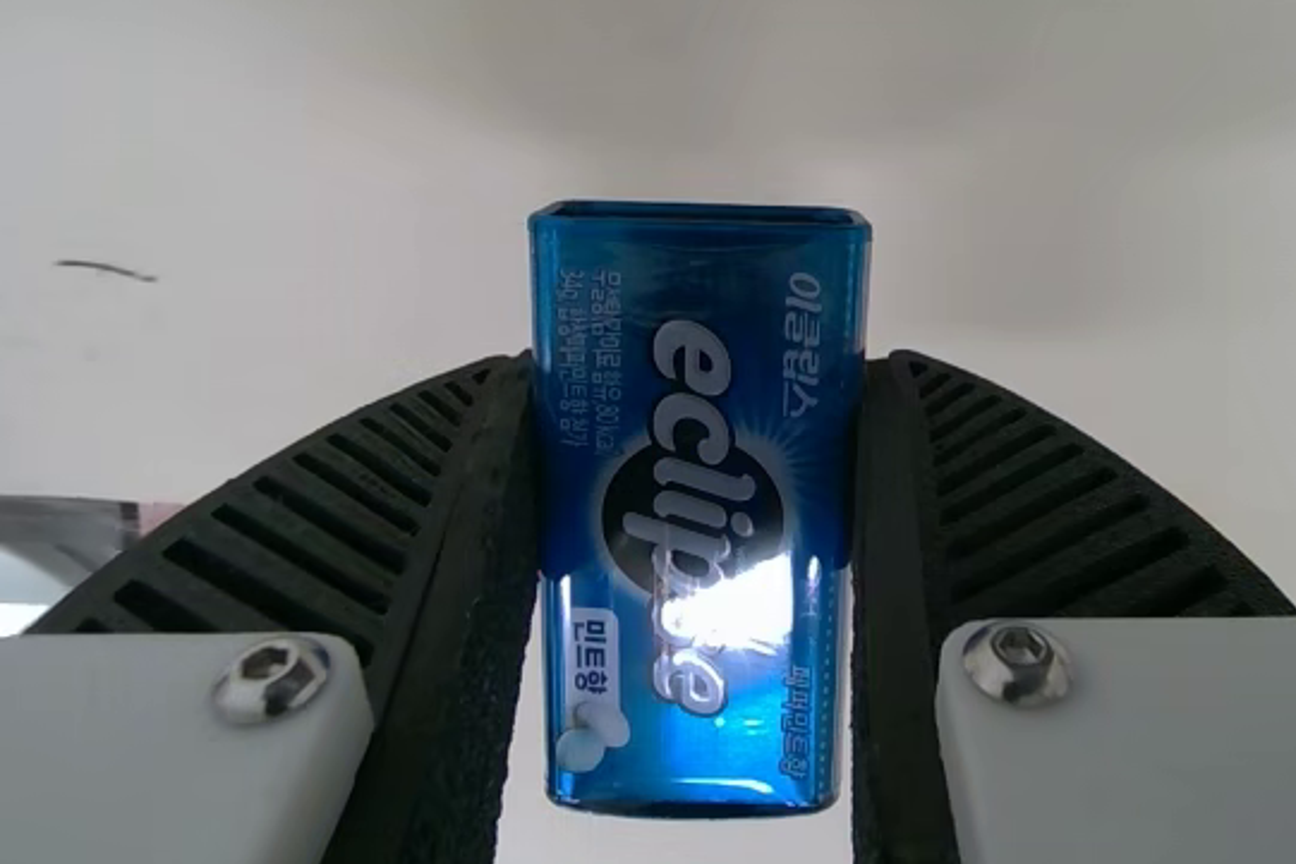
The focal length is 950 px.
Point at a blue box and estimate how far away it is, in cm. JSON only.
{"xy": [695, 326], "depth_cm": 10.5}
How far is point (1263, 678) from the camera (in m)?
0.061
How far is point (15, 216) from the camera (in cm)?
20.9
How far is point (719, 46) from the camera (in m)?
0.193
